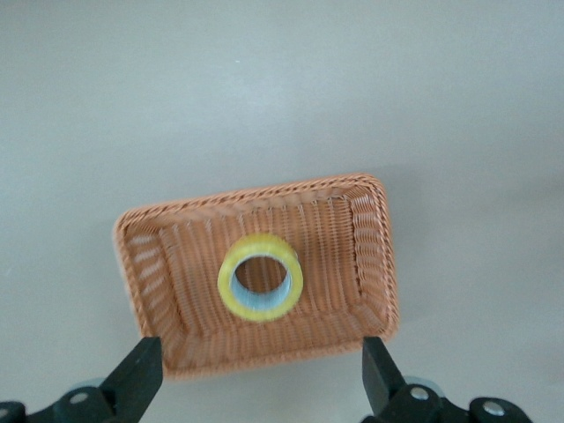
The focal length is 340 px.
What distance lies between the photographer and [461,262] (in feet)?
1.70

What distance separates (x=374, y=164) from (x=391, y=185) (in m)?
0.04

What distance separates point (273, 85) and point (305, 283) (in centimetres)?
28.2

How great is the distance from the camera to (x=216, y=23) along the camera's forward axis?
430mm

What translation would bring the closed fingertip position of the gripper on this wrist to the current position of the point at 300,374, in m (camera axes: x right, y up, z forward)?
(0.034, -0.188, 0.372)

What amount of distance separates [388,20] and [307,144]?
0.624 ft

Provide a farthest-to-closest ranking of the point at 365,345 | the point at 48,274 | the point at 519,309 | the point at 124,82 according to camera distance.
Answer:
the point at 519,309, the point at 48,274, the point at 124,82, the point at 365,345

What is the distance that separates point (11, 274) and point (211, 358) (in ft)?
1.01

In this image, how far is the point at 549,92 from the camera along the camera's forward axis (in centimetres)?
47.3

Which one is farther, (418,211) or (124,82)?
(418,211)

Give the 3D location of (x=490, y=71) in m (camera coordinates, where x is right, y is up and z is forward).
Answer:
(0.281, 0.196, 0.463)

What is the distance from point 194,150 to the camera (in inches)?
18.13

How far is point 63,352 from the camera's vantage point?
0.51 m

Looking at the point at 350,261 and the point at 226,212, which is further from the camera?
the point at 350,261

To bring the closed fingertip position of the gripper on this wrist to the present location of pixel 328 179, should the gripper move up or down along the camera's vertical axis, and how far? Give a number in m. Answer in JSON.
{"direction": "up", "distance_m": 0.107}

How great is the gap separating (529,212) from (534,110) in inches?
5.81

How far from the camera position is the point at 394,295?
45.8 cm

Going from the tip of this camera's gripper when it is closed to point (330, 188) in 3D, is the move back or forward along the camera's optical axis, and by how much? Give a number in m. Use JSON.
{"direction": "forward", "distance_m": 0.263}

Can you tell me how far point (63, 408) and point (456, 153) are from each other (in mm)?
513

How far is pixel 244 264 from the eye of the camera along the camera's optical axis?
1.614ft

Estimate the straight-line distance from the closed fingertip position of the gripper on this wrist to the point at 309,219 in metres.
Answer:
0.33

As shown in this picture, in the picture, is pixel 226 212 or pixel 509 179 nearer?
pixel 226 212

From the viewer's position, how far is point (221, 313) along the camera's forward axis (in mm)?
507

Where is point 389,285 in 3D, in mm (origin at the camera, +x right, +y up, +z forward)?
(139, -93, 455)

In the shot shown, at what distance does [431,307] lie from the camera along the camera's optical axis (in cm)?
52.8

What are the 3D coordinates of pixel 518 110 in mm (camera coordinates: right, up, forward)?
(329, 147, 476)

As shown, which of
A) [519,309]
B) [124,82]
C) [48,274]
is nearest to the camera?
[124,82]
